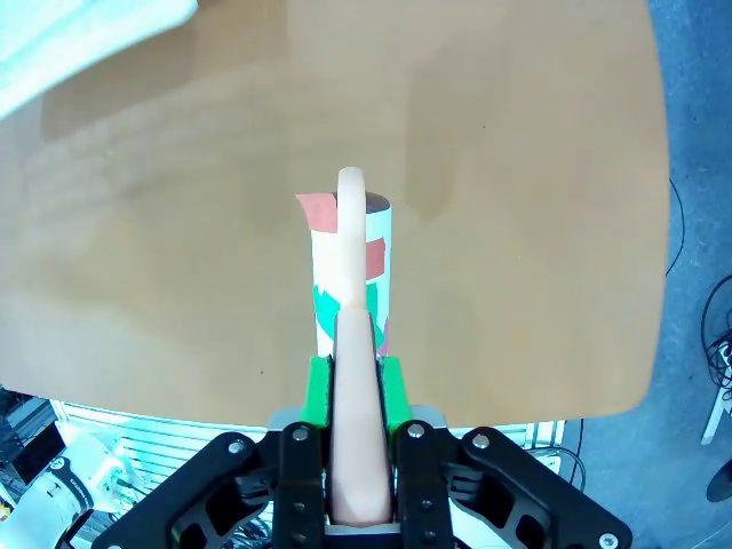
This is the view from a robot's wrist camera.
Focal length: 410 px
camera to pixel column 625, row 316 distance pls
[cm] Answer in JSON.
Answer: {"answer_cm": 39.3}
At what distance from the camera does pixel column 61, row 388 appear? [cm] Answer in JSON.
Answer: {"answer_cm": 59.0}
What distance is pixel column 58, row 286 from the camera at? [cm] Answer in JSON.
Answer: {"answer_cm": 51.3}
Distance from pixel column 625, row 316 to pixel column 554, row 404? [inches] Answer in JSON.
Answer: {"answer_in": 5.2}
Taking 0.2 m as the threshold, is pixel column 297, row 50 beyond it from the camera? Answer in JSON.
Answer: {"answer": true}
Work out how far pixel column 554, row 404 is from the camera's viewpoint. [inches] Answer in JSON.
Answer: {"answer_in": 17.3}
